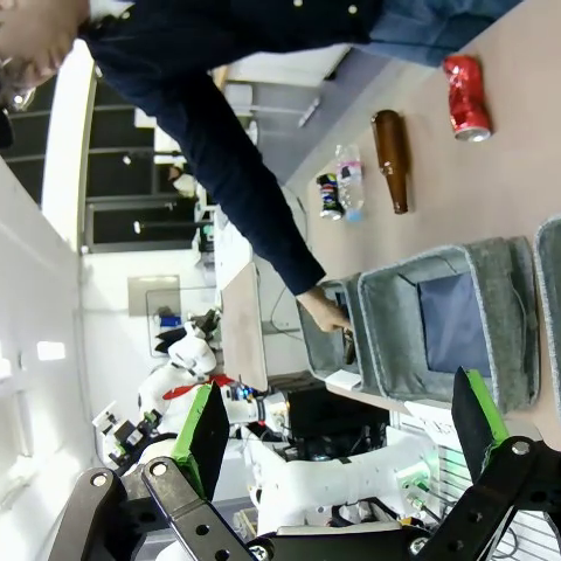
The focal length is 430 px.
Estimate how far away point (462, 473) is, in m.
0.84
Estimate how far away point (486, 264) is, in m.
0.47
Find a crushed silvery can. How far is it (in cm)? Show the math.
Location: (326, 196)
Edge pixels: (327, 173), (333, 219)
Apparent size = √((333 - 327)² + (219 - 173)²) = 46 px
Actual size ≈ 11.4 cm
Depth = focal length × actual size / apparent size = 430 × 11.4 / 46 = 106.6 cm
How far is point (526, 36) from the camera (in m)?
0.45
